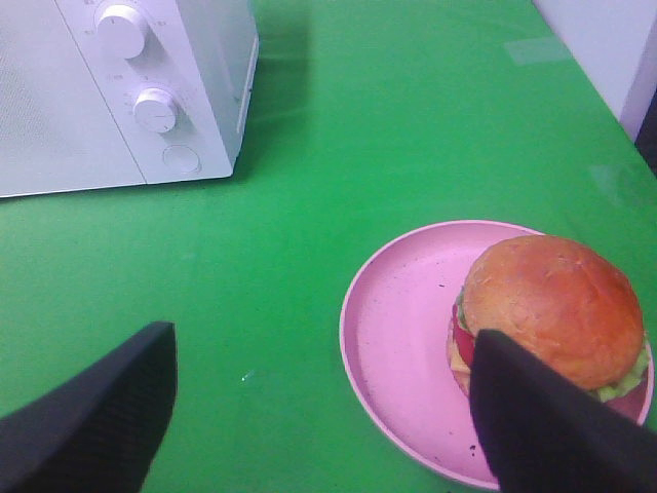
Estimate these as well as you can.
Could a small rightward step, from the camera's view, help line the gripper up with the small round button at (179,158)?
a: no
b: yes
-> a: no
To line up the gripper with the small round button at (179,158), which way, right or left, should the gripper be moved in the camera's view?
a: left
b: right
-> a: left
